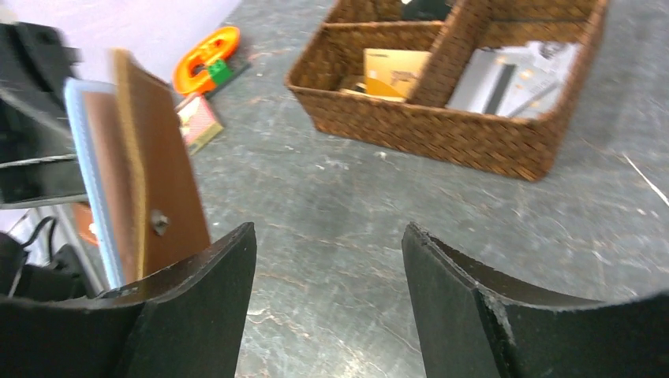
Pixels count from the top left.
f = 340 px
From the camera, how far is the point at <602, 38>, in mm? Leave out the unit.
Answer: 318
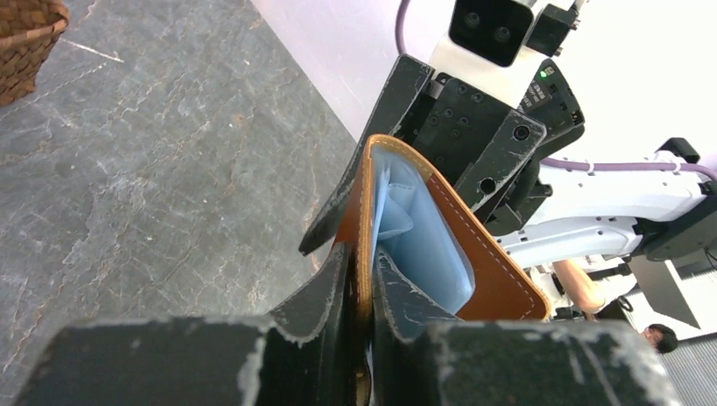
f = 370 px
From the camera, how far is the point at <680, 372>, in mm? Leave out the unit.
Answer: 3590
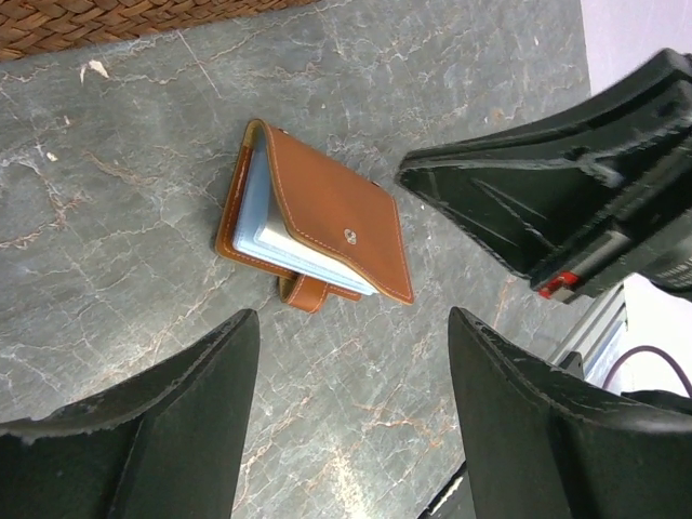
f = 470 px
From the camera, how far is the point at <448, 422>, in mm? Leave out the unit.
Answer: 369
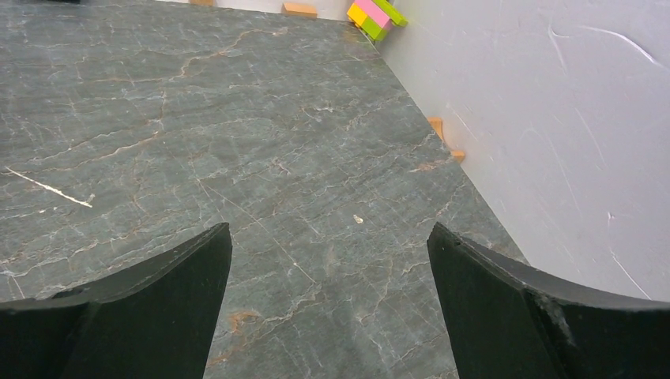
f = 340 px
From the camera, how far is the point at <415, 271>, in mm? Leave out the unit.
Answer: 273
